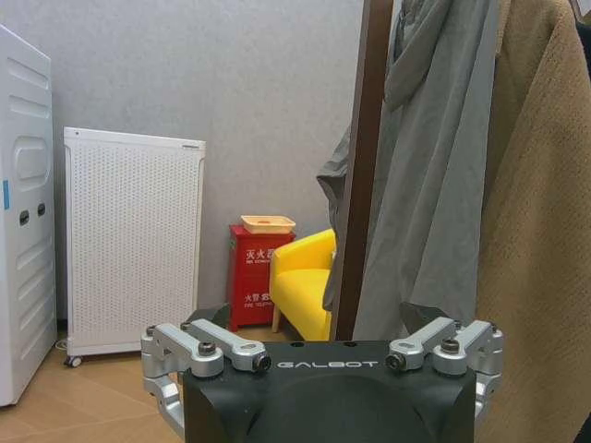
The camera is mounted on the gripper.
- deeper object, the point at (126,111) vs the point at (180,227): the point at (126,111)
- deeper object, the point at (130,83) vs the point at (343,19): the point at (343,19)
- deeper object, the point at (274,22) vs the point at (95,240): the point at (274,22)
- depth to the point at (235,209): 6.9 feet
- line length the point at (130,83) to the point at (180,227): 2.7 feet
